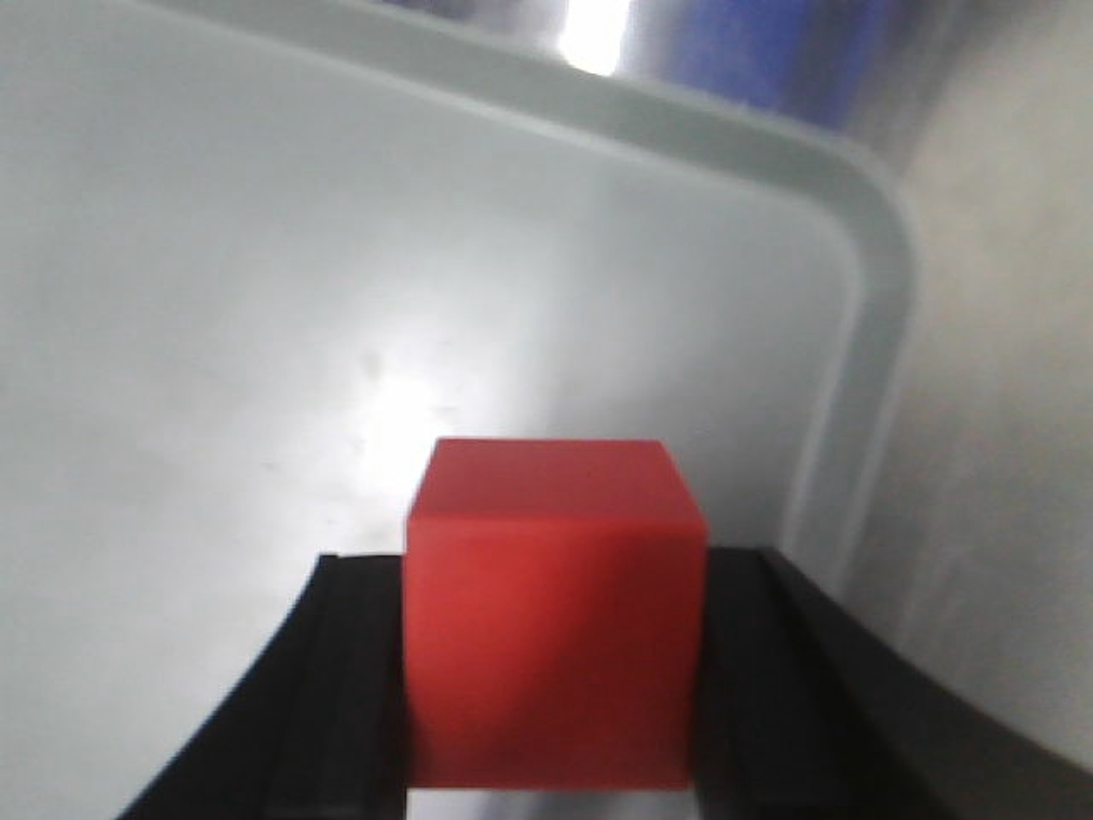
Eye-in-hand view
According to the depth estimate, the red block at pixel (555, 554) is 9.7 cm from the camera.
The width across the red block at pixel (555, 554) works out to 3.4 cm.
